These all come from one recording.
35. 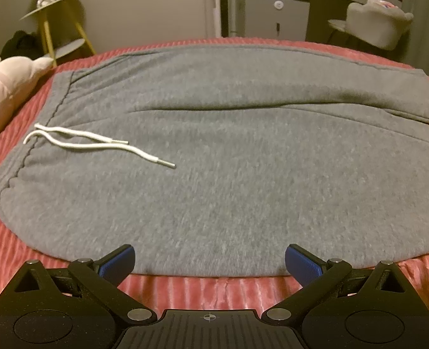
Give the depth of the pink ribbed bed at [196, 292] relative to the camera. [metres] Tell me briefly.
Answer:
Maybe 0.172 metres.
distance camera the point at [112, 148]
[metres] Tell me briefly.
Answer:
0.278 metres.
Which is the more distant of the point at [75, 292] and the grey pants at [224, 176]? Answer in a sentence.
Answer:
The farther one is the grey pants at [224, 176].
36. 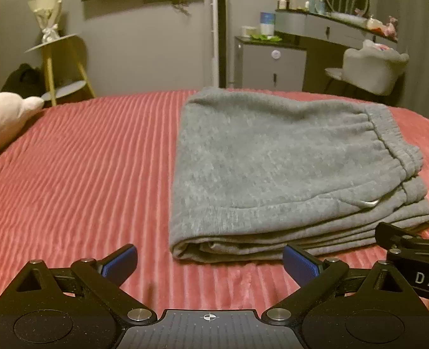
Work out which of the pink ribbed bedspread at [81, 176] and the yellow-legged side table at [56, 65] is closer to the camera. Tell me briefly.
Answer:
The pink ribbed bedspread, I think.
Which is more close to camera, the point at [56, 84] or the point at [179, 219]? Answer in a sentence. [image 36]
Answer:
The point at [179, 219] is the nearer one.
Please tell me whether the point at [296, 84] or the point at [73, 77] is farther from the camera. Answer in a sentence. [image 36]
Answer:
The point at [73, 77] is the farther one.
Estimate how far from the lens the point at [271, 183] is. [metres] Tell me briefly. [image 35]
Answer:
Depth: 0.240 metres.
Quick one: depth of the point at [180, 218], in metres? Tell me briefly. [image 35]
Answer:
Approximately 0.216 metres.
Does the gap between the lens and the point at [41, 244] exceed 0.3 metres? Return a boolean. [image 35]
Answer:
false
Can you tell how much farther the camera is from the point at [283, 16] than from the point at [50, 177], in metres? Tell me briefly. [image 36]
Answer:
Around 0.937 metres deeper.
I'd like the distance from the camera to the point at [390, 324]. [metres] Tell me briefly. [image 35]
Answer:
0.044 metres, roughly.
